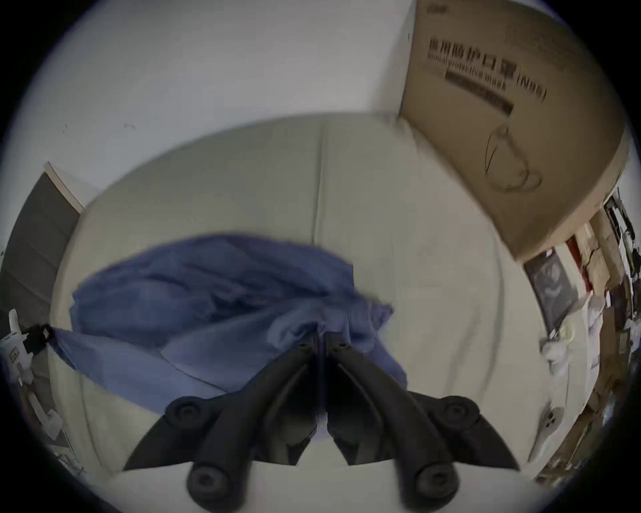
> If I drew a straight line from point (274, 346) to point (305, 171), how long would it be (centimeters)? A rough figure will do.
Approx. 26 centimeters
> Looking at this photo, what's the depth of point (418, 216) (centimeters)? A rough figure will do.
Approx. 25 centimeters
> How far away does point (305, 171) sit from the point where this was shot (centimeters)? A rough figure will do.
Approx. 29 centimeters
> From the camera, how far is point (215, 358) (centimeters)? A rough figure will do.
Approx. 16 centimeters
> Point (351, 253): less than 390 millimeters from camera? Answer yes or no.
Yes
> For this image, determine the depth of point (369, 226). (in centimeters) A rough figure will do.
Approx. 24 centimeters
